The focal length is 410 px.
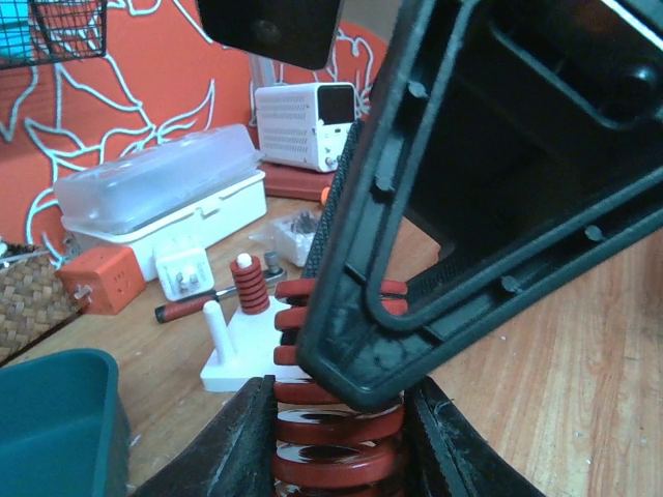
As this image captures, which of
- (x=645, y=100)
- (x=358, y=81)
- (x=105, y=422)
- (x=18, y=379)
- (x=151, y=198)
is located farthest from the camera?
(x=358, y=81)

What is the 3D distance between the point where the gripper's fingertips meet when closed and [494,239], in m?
0.070

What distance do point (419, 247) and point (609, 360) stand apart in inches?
9.85

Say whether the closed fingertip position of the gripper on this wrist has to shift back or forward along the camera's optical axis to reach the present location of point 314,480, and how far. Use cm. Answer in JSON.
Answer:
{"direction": "back", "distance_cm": 2.5}

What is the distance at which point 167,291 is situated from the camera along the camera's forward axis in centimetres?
46.1

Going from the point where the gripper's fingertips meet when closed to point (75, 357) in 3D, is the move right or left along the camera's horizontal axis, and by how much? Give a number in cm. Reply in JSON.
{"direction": "left", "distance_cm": 19.7}

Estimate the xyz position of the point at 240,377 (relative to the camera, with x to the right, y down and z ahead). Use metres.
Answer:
(-0.080, 0.101, 0.329)

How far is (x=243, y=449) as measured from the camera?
0.064 m

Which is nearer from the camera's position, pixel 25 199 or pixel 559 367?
pixel 559 367

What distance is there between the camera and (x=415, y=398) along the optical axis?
0.257 ft

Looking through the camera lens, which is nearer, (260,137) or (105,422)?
(105,422)

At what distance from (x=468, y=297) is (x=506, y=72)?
4.1cm

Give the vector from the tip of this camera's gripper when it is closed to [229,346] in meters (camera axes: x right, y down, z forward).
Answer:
(-0.092, 0.044, 0.243)

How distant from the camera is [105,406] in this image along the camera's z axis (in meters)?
0.246

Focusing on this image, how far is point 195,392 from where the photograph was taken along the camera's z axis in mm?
339

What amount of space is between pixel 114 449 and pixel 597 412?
0.315 m

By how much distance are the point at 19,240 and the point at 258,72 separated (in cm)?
52.5

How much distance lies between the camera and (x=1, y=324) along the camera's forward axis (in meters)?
0.385

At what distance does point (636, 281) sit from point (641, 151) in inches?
16.73

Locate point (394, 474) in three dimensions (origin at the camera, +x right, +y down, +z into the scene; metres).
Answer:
(0.011, 0.043, 0.078)

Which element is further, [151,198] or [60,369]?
[151,198]

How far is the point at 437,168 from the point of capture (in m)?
0.129

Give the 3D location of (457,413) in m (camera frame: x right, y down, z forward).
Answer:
(0.021, 0.028, 0.072)

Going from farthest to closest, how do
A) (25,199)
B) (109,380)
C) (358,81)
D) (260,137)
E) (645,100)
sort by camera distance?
(260,137) > (358,81) > (25,199) > (109,380) > (645,100)

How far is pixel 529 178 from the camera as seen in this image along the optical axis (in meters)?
0.109

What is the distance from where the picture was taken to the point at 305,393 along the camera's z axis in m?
0.073

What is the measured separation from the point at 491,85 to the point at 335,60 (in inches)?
29.43
